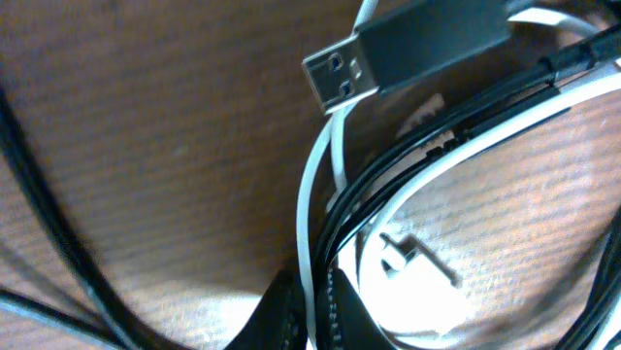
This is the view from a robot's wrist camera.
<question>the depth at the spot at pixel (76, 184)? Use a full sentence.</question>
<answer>The depth of the spot at pixel (76, 184) is 8 centimetres.</answer>
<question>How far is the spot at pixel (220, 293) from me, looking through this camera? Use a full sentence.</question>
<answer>In this image, the depth of the spot at pixel (220, 293) is roughly 9 centimetres.</answer>
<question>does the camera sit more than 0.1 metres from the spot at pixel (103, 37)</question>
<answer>no</answer>
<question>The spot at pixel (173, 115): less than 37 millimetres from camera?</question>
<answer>no</answer>
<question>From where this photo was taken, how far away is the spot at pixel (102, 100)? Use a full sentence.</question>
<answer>From the viewpoint of this photo, the spot at pixel (102, 100) is 8 centimetres away.</answer>
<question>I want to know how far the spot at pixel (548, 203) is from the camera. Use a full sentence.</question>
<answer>From the viewpoint of this photo, the spot at pixel (548, 203) is 9 centimetres away.</answer>
